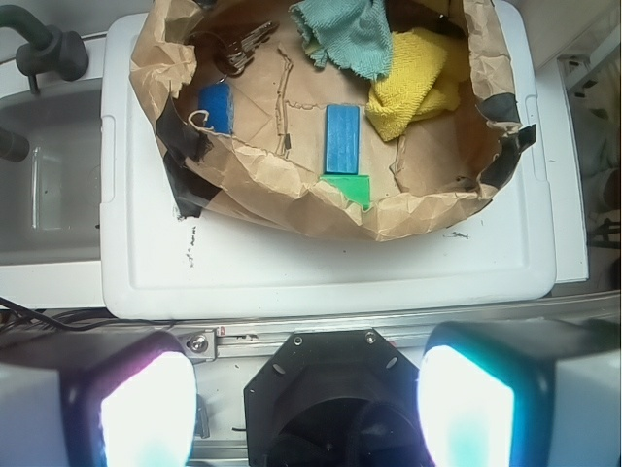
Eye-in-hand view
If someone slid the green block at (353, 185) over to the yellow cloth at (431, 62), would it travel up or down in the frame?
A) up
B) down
A

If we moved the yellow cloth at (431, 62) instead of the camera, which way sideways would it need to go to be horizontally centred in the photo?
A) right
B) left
B

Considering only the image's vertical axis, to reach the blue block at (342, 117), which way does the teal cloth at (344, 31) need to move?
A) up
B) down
B

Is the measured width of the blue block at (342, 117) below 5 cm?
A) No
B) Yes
B

